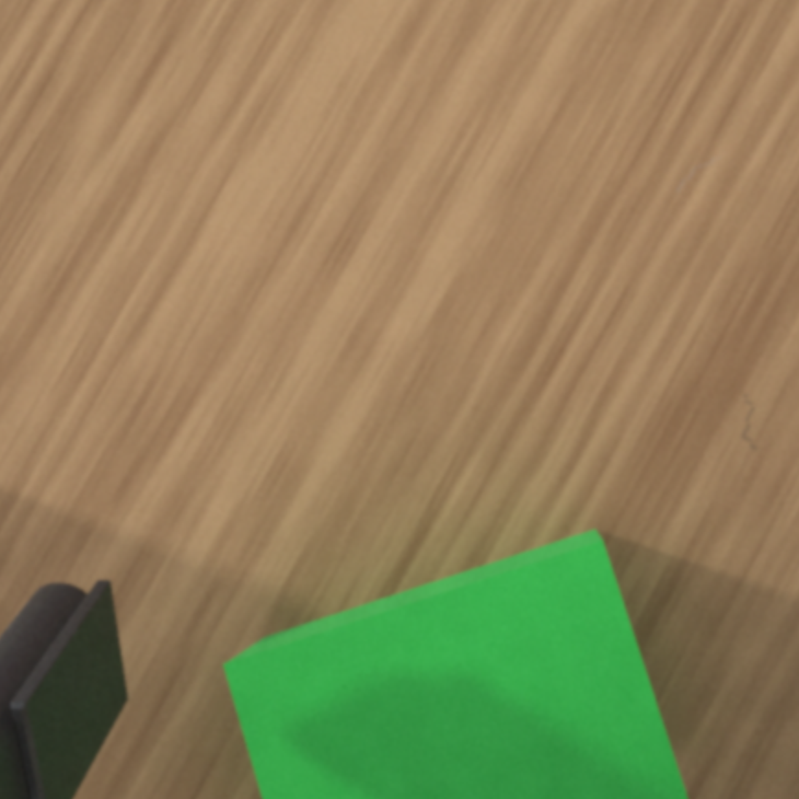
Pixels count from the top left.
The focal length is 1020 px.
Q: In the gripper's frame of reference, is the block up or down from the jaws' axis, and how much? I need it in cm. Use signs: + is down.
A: 1.4
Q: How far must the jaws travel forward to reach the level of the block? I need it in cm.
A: 0.9
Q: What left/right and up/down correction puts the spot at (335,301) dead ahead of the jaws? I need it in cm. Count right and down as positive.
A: -3.2, -2.8
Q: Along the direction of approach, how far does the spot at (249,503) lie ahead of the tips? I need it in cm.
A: 4.0
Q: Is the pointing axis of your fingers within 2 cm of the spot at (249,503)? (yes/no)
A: no
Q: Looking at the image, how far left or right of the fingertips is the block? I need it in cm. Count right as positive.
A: -0.8
